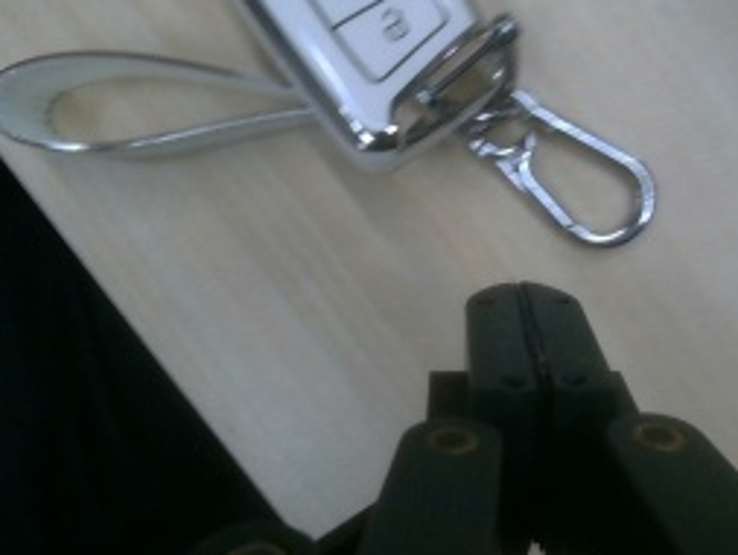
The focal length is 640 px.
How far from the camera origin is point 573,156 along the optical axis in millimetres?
136

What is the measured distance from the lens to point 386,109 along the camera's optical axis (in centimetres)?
11.3

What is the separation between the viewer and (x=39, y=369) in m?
0.216

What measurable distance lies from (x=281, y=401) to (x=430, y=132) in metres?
0.076

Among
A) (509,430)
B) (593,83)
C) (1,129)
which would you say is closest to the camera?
(509,430)

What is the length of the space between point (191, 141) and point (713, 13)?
118 mm

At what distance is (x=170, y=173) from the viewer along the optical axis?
0.514 ft

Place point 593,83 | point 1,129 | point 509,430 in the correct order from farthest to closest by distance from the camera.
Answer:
point 1,129 → point 593,83 → point 509,430

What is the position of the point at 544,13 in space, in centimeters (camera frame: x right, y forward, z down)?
(3.8, 13.5, -5.7)

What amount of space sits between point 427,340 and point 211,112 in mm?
72

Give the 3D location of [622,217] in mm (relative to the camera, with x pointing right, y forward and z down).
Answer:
(56, 134, -13)

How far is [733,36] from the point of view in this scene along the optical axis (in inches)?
4.96

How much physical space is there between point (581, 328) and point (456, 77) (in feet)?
0.180

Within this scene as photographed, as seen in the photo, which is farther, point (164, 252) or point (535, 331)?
point (164, 252)

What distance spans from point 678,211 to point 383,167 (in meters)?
0.066

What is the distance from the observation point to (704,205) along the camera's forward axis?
0.130 metres

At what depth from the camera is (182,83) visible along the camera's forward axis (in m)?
0.154

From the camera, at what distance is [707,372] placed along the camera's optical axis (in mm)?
133

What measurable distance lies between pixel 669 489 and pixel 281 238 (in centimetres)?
11.1

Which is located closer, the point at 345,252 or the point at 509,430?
the point at 509,430

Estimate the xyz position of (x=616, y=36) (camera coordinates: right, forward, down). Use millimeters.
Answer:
(53, 132, -52)

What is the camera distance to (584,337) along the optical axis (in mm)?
83
